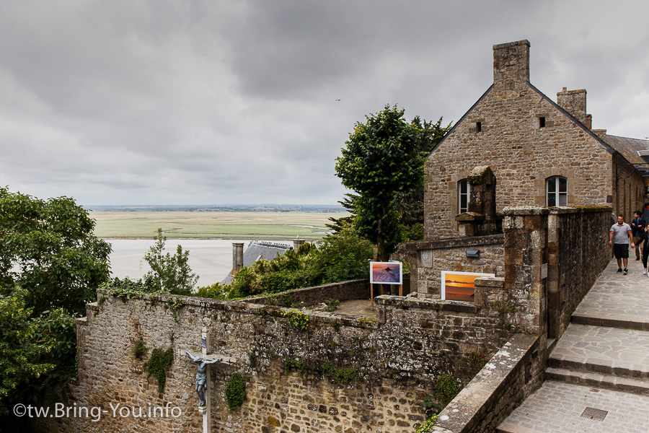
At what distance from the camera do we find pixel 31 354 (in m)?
11.9

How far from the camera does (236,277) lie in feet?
68.8

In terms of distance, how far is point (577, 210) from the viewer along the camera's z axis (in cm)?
916

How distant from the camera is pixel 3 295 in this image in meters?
13.1

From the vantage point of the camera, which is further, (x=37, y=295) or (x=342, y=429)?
(x=37, y=295)

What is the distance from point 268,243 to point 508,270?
36.8m

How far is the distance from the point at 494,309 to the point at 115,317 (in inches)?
391

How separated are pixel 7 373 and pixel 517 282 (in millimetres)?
11949

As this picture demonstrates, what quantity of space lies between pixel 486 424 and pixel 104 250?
15459 mm

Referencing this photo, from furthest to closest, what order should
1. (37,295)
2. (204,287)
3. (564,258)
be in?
(204,287) > (37,295) > (564,258)

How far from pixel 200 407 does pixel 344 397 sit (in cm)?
372

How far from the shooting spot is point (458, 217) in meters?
12.8

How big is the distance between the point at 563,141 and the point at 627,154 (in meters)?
6.87

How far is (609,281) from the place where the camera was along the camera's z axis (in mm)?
12508

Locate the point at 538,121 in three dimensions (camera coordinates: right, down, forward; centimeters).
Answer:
(882, -391, 1850)

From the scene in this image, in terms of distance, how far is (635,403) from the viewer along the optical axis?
633 centimetres

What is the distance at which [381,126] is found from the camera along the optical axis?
18438 millimetres

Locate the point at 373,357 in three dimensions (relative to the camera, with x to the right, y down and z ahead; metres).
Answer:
(0.93, 2.70, 8.58)

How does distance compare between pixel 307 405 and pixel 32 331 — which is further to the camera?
pixel 32 331

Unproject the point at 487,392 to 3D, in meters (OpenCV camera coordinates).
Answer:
(2.09, 2.25, 5.75)

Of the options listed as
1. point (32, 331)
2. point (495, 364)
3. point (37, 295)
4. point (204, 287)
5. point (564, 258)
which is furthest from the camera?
point (204, 287)

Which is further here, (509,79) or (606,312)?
(509,79)

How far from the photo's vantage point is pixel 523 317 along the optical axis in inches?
285
